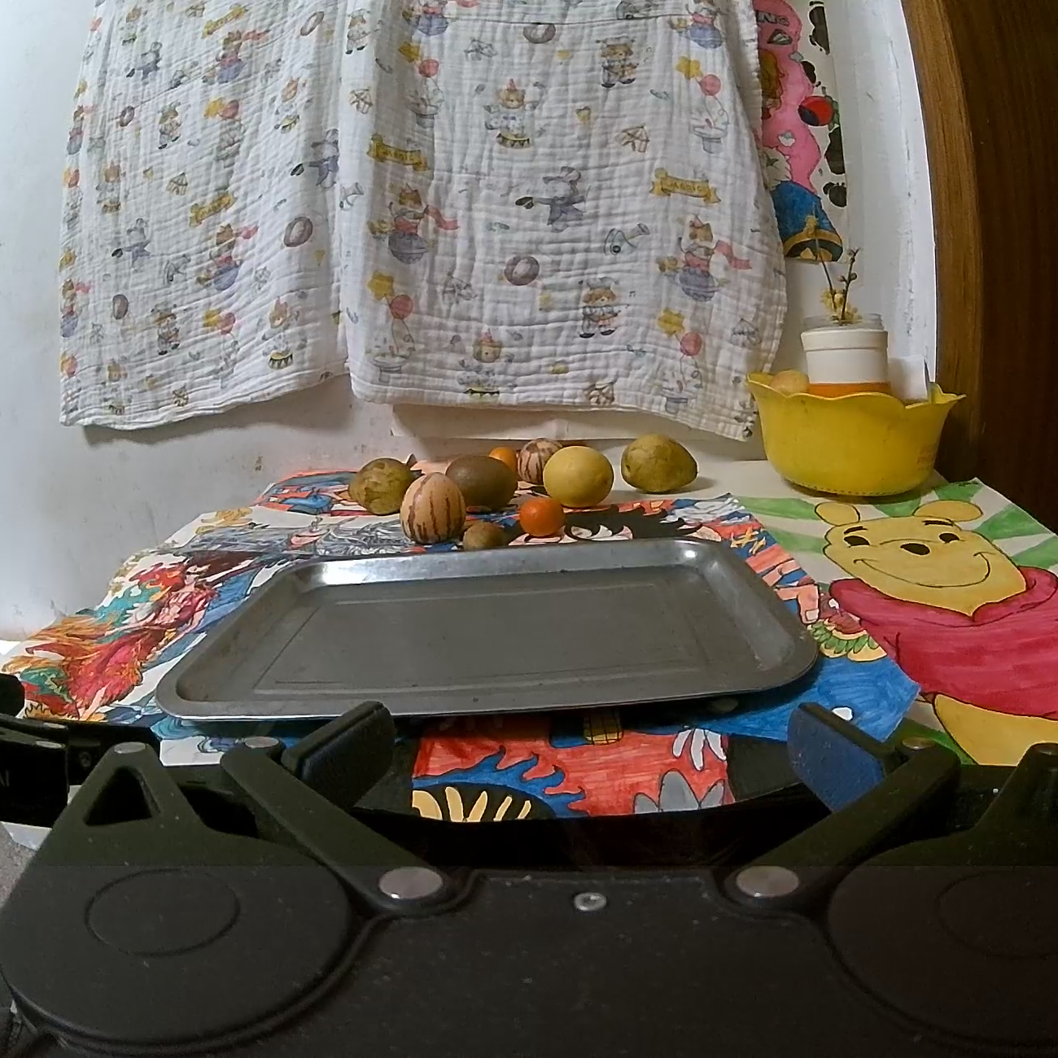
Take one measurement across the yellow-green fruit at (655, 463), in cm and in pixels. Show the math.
Actual size ≈ 7.1 cm
Endpoints: (621, 463), (696, 463)
Size in pixels = 696 − 621 = 75 px
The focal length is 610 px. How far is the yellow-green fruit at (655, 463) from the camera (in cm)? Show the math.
Distance from the camera = focal length × actual size ÷ size in pixels = 610 × 7.1 ÷ 75 = 57.7 cm
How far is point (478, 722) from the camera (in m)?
0.24
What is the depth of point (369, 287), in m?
0.54
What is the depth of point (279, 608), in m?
0.35
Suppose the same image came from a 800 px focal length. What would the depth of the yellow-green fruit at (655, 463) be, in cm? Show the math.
Distance from the camera = focal length × actual size ÷ size in pixels = 800 × 7.1 ÷ 75 = 75.7 cm
